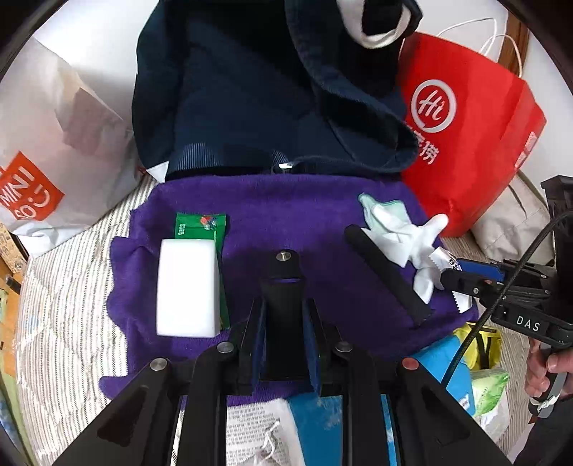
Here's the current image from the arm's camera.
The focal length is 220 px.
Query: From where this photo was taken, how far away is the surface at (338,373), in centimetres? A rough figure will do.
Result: Approximately 7 centimetres.
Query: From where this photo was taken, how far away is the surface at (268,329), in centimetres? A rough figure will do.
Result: Approximately 11 centimetres.
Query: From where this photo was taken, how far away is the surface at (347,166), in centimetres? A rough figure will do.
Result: Approximately 23 centimetres.
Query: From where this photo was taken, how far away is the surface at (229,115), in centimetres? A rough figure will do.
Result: Approximately 23 centimetres.
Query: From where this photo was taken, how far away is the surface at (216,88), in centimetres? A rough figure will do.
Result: Approximately 21 centimetres.
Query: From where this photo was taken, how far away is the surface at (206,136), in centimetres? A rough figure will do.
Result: Approximately 22 centimetres.
